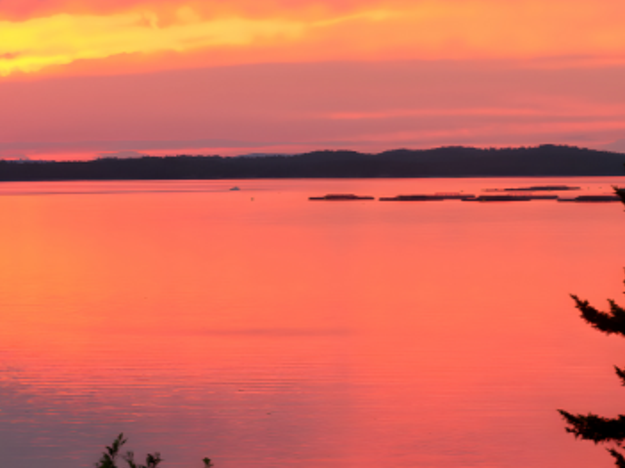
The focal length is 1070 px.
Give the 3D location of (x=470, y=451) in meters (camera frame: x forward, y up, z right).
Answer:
(70.60, -14.43, 10.52)

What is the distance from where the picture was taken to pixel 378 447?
238 ft

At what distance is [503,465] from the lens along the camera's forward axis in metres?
67.8

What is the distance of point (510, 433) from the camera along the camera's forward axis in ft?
244

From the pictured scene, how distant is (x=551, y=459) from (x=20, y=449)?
34.7 m

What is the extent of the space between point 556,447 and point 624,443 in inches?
962

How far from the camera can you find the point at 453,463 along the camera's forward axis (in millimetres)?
68379

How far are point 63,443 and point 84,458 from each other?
4.23m

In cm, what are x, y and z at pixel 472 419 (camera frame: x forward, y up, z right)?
(7880, -1374, 1188)

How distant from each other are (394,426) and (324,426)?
5042 mm

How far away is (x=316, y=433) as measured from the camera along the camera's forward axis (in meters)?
76.2

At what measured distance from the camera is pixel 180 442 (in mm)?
73793

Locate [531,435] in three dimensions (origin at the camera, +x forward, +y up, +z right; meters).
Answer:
(73.64, -14.04, 15.24)

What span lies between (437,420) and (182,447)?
62.4ft

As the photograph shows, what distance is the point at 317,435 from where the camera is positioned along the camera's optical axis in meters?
75.9

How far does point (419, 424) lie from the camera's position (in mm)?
78569

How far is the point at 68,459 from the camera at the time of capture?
70780 millimetres
